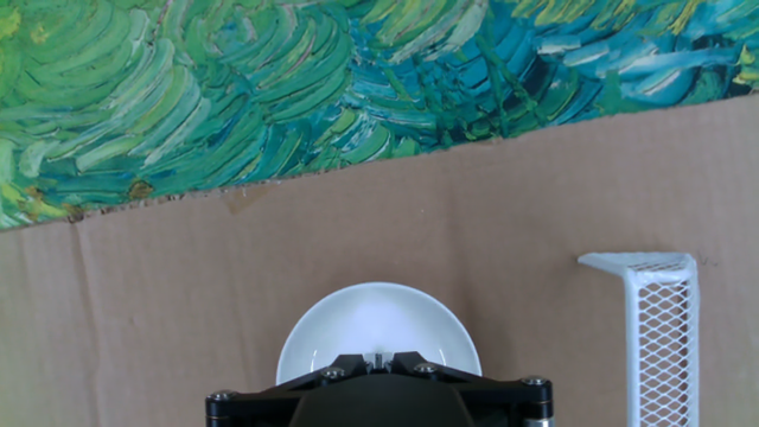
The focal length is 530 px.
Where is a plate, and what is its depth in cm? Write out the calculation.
Location: (378, 326)
Edge pixels: (290, 334), (464, 326)
Size in the image = sqrt((464 - 290)**2 + (334 - 326)**2) = 174 px
Physical size ~ 8.8 cm
Distance from the camera = focal length * physical size / size in the image = 530 * 8.8 / 174 = 26.8 cm
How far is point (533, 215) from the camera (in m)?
0.28
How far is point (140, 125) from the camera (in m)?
0.29
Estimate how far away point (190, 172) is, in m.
0.29
